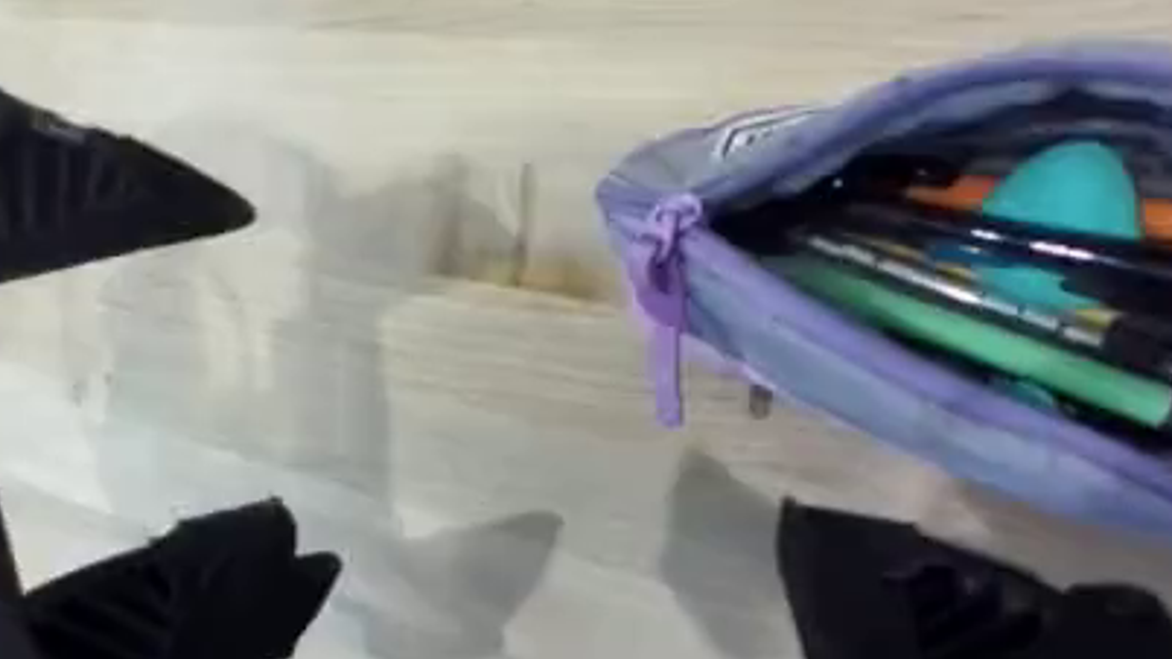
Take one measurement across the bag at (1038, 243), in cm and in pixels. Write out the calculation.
Actual size ≈ 9.5 cm
Edge pixels: (1002, 487), (1068, 43)
Apparent size = √((1068 − 1002)² + (487 − 43)²) = 449 px
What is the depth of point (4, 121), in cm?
25.9
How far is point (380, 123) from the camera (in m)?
0.428
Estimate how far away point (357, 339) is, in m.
0.436
